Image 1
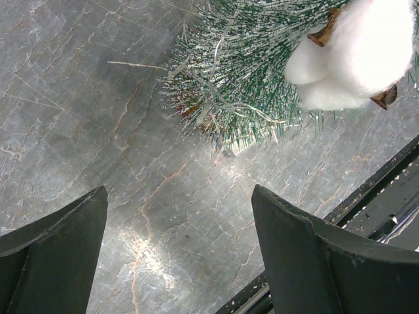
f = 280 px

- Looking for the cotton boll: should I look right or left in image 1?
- right
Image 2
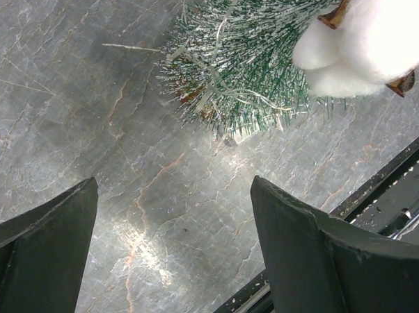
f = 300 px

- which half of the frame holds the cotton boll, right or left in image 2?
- right
